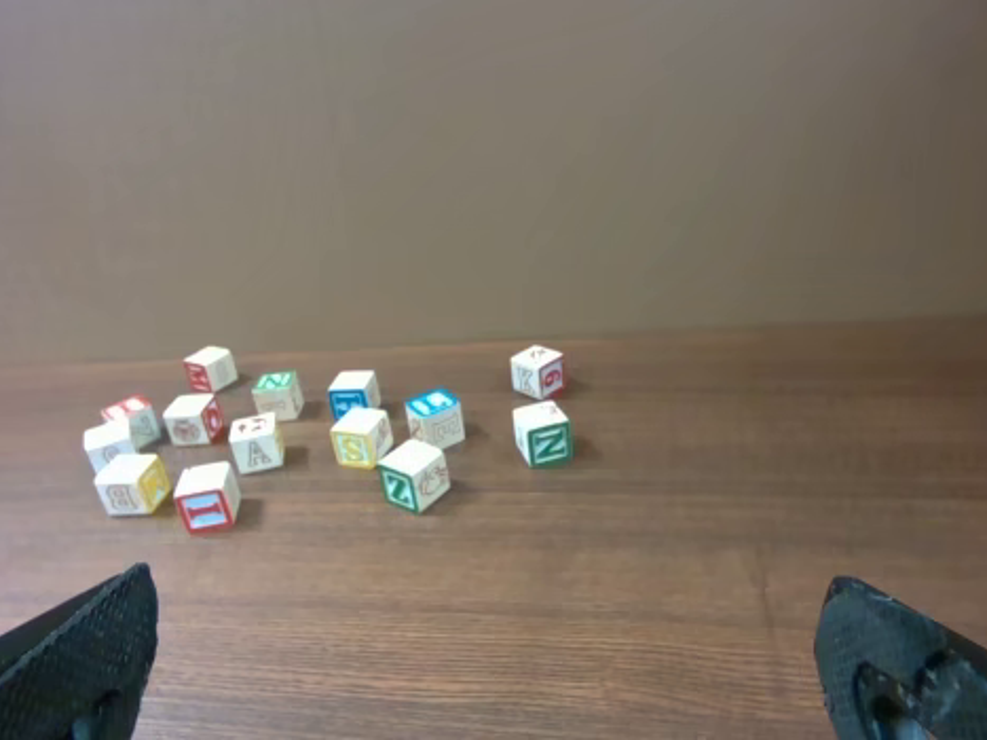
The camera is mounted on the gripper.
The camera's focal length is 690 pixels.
- Which horizontal direction does the pale wooden cube at pixel (129, 483) take toward the top cube at pixel (539, 362) in this image, right or left?
Options: left | right
- right
- Which way in the image, up or down, should the robot move the top cube at pixel (539, 362) to put it at the pale wooden cube at pixel (129, 483)?
Options: down | up
- down
- Toward the pale wooden cube at pixel (129, 483): must the green-faced cube at pixel (544, 440) shift left or right in the frame?
Options: right | left
- left
- Estimate the width of the green-faced cube at pixel (544, 440): is it below 70 mm?
Options: Yes | No
- Yes
